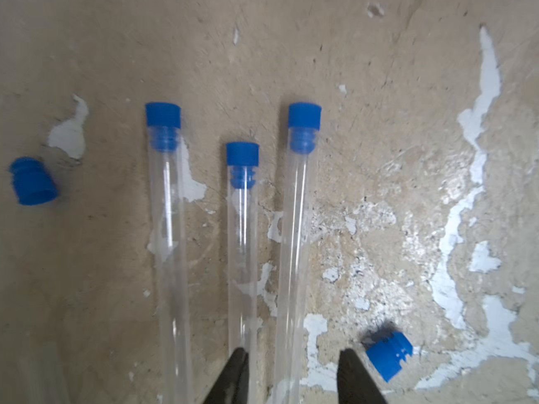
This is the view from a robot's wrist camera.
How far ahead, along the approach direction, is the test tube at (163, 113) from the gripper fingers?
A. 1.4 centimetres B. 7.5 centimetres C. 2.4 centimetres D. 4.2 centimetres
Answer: B. 7.5 centimetres
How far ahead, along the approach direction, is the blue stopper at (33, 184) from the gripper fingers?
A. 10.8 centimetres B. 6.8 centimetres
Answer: B. 6.8 centimetres
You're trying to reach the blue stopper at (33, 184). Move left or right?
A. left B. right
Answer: A. left
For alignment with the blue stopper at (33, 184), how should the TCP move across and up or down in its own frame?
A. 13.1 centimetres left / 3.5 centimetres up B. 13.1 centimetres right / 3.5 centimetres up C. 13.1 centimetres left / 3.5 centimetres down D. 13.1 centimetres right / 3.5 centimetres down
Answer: A. 13.1 centimetres left / 3.5 centimetres up
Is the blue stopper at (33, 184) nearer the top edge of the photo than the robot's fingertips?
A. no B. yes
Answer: B. yes
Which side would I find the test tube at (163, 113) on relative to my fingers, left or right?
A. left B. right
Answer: A. left
